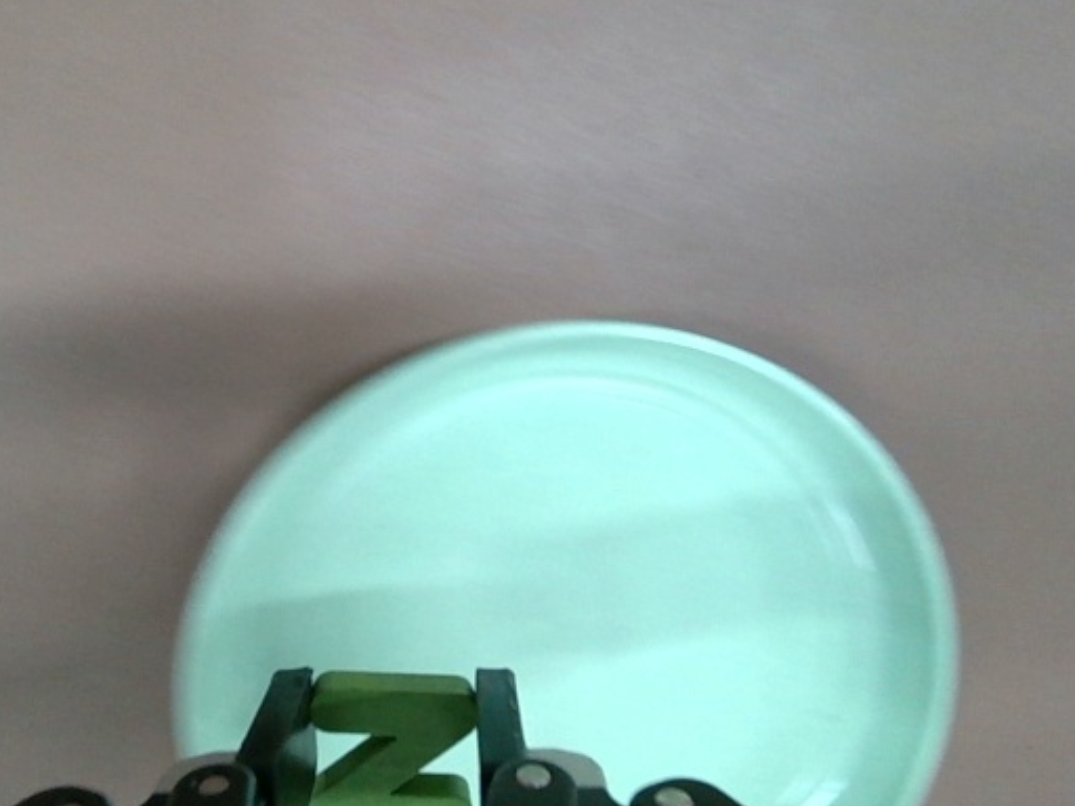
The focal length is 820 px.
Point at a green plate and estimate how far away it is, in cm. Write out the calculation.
Pixel: (624, 513)
Endpoints: (237, 505), (956, 643)
Size in the image = √((956 - 237)² + (643 - 505)²) = 732 px
True size ≈ 18.6 cm
Depth = focal length · true size / size in the image = 820 · 18.6 / 732 = 20.8 cm
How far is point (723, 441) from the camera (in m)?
0.214
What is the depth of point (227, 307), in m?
0.207
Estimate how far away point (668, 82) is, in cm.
20.2
